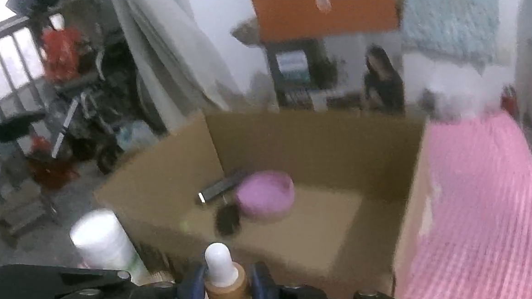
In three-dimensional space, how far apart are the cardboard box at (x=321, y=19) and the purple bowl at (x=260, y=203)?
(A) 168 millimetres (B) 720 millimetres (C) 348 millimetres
(B) 720 millimetres
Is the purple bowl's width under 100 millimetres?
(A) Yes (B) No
(A) Yes
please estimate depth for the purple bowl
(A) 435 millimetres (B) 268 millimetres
(A) 435 millimetres
